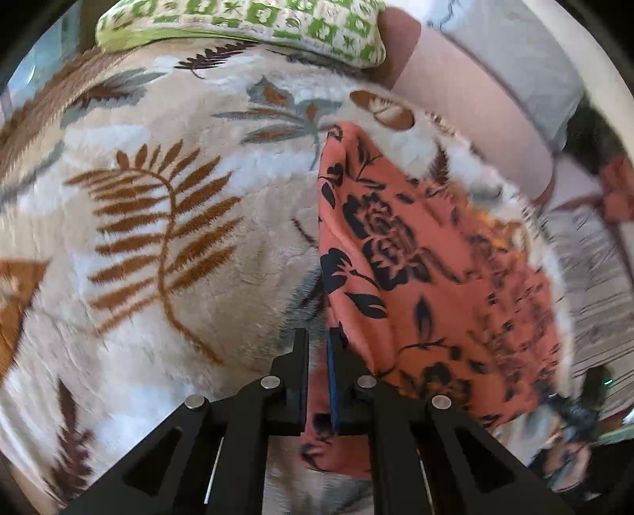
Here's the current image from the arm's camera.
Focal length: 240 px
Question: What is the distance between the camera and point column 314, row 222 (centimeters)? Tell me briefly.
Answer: Roughly 18.0 cm from the viewpoint.

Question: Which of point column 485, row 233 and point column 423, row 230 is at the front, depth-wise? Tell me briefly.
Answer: The closer one is point column 423, row 230.

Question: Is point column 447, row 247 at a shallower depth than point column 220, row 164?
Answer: nope

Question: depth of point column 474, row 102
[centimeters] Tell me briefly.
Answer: 38.8 cm or so.

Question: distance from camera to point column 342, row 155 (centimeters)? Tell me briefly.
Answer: I'd estimate 15.3 cm.

